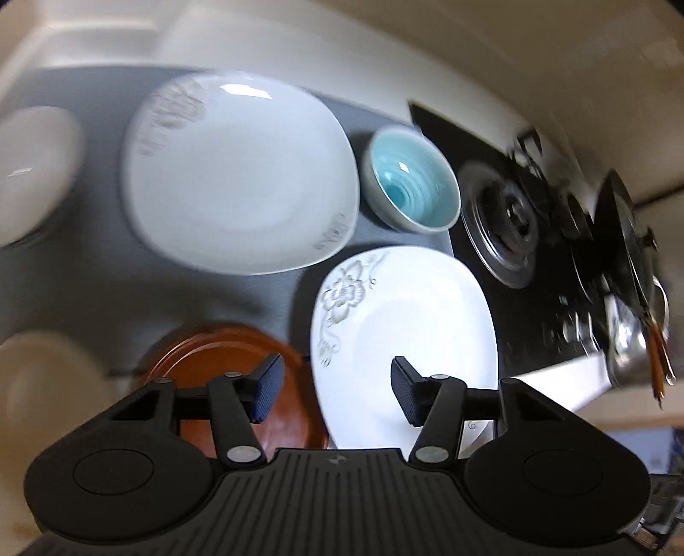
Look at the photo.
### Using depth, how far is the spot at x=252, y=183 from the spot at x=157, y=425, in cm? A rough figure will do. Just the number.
23

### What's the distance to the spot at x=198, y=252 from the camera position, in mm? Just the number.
218

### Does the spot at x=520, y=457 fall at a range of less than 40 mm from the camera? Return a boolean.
false

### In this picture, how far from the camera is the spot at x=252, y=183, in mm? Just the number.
259

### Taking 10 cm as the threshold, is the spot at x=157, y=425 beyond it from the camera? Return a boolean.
false

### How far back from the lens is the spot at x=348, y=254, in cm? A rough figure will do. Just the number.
29

